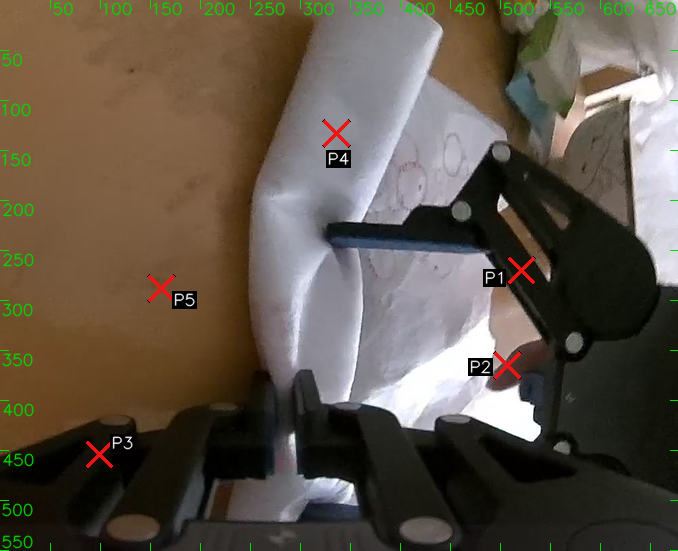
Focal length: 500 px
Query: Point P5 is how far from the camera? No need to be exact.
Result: 15 centimetres.
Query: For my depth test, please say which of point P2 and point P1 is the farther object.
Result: Point P2.
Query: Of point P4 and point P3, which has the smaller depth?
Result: Point P3.
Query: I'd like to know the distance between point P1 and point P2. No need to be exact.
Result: 7 centimetres.
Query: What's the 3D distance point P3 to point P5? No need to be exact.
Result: 8 centimetres.
